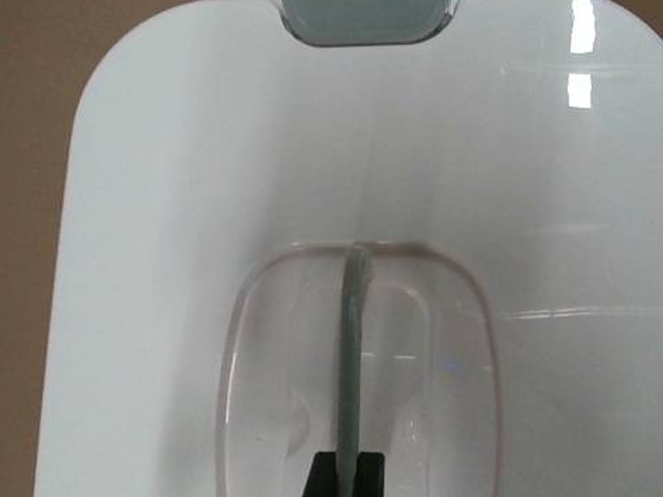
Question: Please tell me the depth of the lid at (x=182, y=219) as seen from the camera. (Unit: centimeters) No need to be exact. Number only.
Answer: 19

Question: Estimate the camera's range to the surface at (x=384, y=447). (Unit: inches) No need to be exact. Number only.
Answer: 7

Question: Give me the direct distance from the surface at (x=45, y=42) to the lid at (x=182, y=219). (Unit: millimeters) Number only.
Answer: 219

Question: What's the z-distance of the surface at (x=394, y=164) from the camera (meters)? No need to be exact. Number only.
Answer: 0.18

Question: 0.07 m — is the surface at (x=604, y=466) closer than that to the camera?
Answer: no

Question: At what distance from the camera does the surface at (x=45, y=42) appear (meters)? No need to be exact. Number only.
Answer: 0.34

